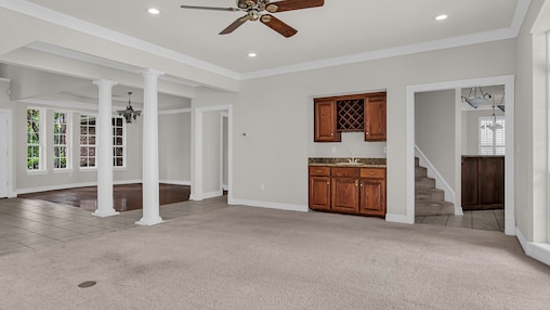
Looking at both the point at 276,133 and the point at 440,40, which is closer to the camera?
the point at 440,40

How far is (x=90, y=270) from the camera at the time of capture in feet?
10.7

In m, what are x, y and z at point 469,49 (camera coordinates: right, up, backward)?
(2.84, 1.55, -5.12)

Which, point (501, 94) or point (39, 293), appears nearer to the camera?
point (39, 293)

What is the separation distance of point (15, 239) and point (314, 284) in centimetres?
405

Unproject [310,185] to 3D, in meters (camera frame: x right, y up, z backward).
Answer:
(0.67, -0.59, -6.60)

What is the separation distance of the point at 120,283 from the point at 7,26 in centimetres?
305

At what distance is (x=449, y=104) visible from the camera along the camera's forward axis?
664cm

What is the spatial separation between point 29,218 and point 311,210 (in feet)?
16.5

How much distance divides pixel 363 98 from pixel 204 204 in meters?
4.00

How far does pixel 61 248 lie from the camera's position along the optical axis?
397 centimetres

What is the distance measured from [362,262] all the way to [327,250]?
511 mm

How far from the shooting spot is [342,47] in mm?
5540

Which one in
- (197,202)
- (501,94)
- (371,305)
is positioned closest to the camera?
(371,305)

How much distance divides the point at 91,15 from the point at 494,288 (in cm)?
509

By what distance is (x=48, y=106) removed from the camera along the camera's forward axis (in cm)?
940

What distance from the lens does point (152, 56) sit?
5.36 metres

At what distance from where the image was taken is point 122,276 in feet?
10.2

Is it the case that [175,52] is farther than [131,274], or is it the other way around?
[175,52]

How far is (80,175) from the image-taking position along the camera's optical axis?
10535 mm

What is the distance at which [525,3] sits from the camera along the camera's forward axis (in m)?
3.88

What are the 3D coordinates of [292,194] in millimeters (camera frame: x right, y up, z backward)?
(343, -776, -6745)

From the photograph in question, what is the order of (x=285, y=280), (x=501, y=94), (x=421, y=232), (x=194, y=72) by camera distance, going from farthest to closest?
(x=501, y=94)
(x=194, y=72)
(x=421, y=232)
(x=285, y=280)
